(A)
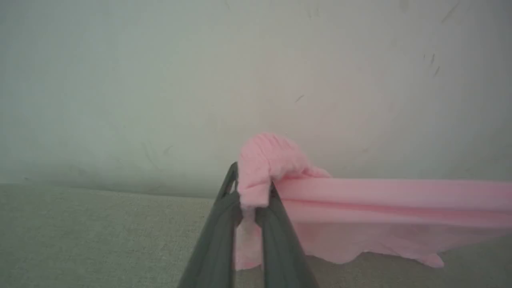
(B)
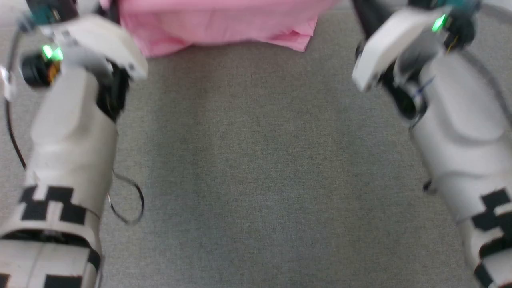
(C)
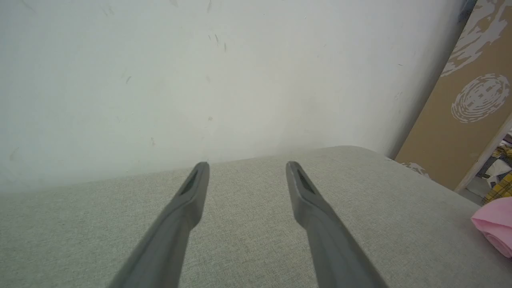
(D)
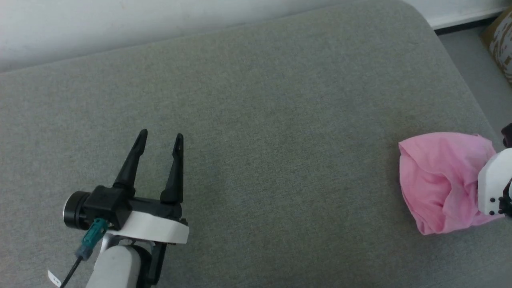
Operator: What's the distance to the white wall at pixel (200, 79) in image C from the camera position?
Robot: The camera is 416 mm from the white wall at pixel (200, 79) in image C.
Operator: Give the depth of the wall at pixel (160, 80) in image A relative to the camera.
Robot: 287 mm from the camera.
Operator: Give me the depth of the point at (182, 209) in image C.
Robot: Somewhere near 77 mm.
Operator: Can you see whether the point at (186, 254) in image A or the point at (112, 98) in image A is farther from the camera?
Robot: The more distant is the point at (112, 98) in image A.
